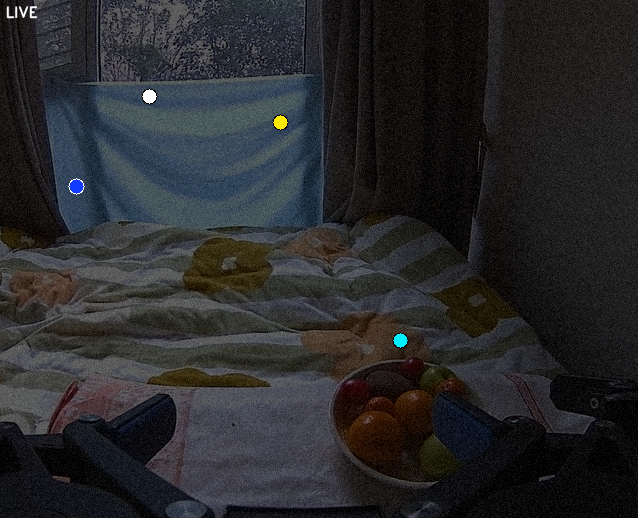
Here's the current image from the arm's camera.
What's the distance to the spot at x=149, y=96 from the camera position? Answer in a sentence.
I'd estimate 1.41 meters.
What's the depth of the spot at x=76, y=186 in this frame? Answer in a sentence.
The spot at x=76, y=186 sits about 1.48 meters away.
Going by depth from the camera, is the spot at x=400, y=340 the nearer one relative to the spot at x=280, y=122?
yes
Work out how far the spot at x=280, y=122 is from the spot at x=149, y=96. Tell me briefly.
Around 0.55 meters.
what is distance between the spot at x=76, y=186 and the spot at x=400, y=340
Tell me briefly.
Somewhere around 1.47 meters.
